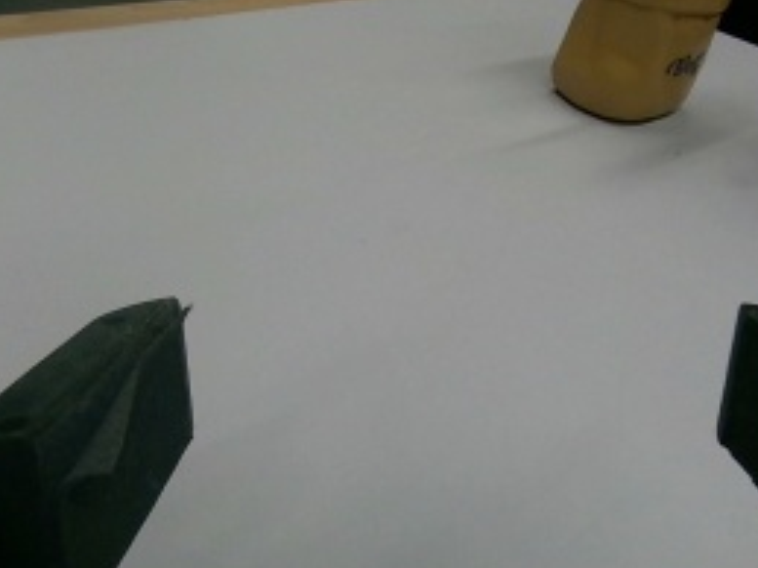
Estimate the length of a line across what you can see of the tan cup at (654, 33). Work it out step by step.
True size ≈ 7.0 cm
Edge pixels: (582, 3), (703, 54)
Apparent size = √((703 - 582)² + (54 - 3)²) = 131 px
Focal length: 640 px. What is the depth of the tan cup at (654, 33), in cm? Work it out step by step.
Depth = focal length · true size / apparent size = 640 · 7.0 / 131 = 34.2 cm
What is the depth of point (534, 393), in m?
0.194
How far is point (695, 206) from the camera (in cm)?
29.4
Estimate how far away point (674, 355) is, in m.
0.215
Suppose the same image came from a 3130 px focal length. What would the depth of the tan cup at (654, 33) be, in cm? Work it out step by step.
Depth = focal length · true size / apparent size = 3130 · 7.0 / 131 = 167.3 cm
